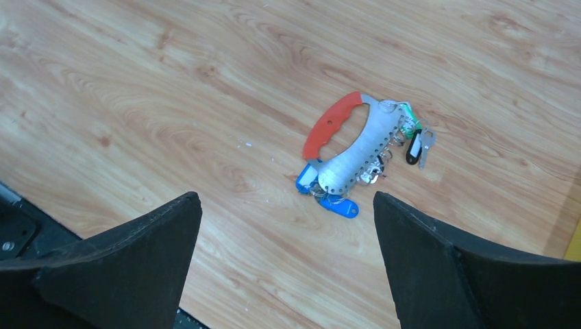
From the fingertips, how far forward (along the gripper axis) is the key @ <428, 133> in centimeters? Format: JSON
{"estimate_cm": 19.3}
How far do the fingertips need to slide left or right to match up with the key @ <428, 133> in centimeters? Format: JSON Positive means right.
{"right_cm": 19.0}
